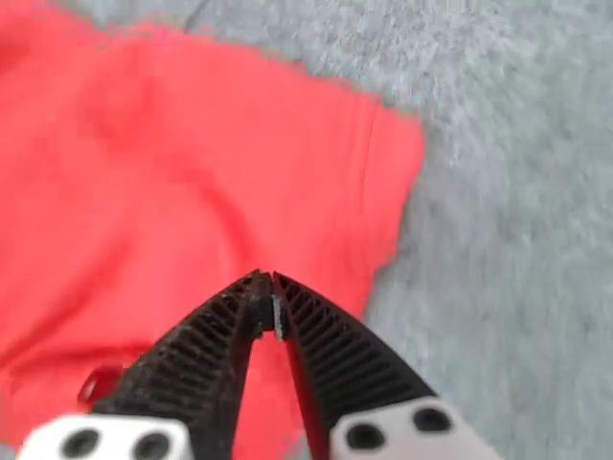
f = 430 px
The direct distance between pixel (220, 389) and the red shirt @ (162, 172) works out to 0.123 metres.
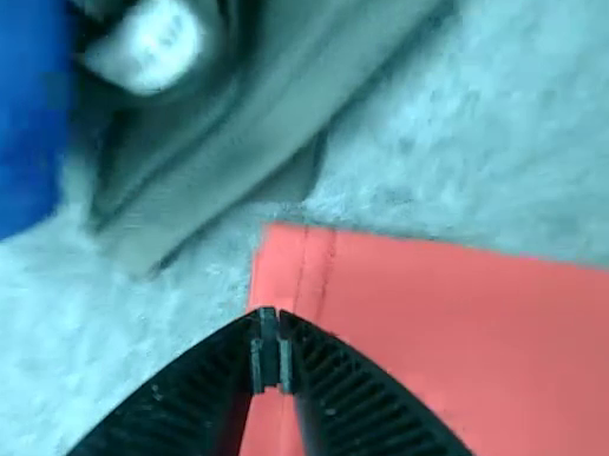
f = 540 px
The direct distance between pixel (138, 114) and pixel (475, 291) works out to 0.097 metres.
